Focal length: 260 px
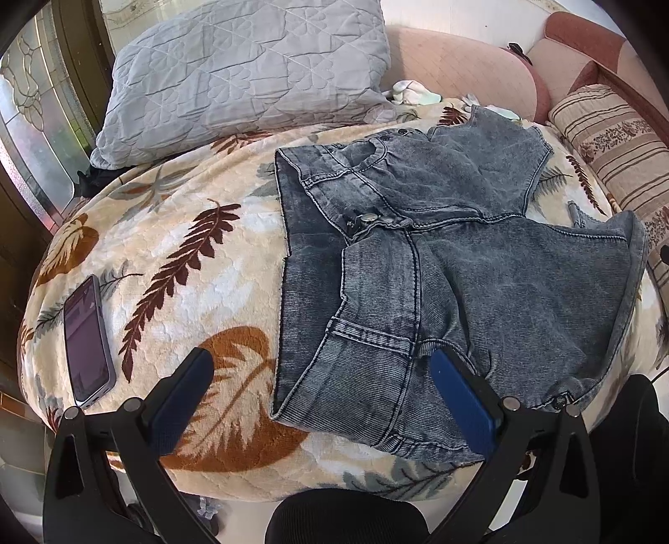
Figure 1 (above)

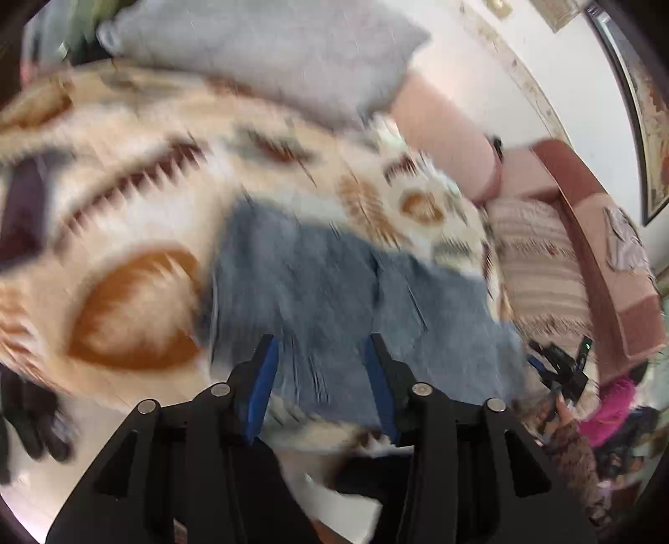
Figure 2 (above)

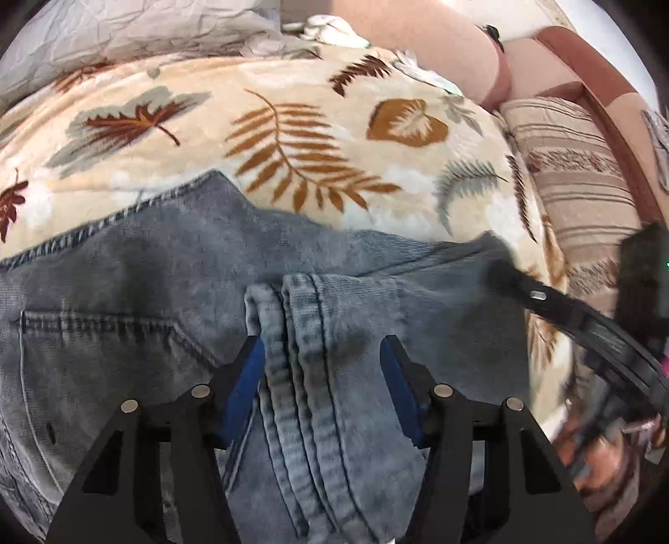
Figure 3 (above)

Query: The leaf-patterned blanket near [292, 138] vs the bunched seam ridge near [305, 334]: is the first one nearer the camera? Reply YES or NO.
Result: NO.
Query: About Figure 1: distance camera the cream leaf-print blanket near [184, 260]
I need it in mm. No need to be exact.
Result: 246 mm.
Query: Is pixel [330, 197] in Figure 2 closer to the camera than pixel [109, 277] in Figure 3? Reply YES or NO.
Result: NO.
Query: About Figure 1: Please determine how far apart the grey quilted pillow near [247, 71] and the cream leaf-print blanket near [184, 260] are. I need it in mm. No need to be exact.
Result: 324 mm.
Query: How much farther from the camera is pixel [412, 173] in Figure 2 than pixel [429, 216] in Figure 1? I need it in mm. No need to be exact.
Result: 337 mm.
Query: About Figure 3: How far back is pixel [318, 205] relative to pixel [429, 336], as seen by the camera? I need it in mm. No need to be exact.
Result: 31 mm.
